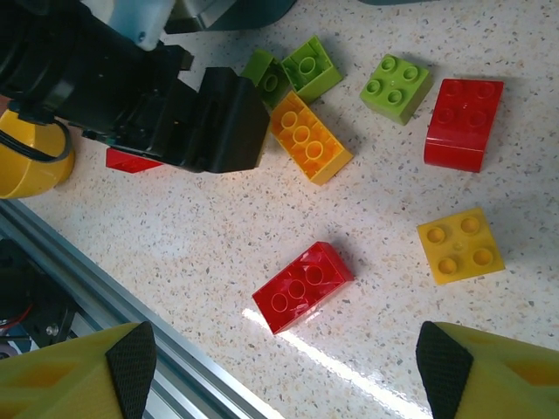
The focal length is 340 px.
1. Which side of the small green brick at 395,91, right or left as the camera sees it, would you poke so that it slides closer to the orange-yellow brick at 301,134?
right
2. From the camera's view, which side of the gripper is the small green brick at 395,91 on, right or left?
right
